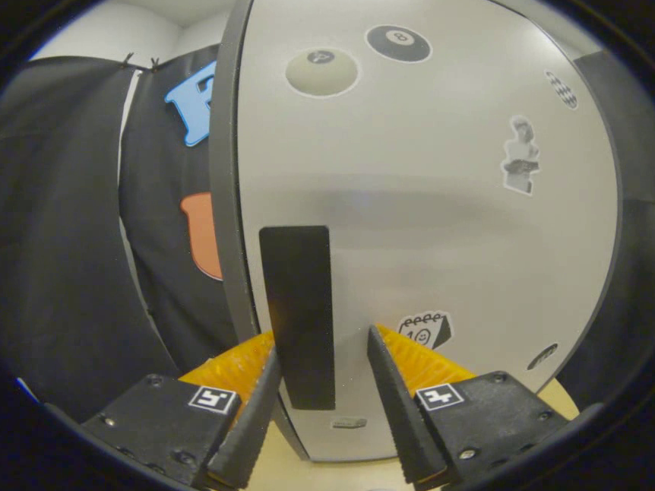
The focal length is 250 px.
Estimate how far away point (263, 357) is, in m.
0.106
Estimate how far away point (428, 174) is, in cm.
13.4
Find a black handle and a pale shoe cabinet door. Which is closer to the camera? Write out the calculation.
Black handle: pixel (300, 313), depth ≈ 11.2 cm
Pale shoe cabinet door: pixel (434, 208), depth ≈ 13.7 cm
Depths: 11.2 < 13.7
Answer: black handle
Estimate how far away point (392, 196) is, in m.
0.137
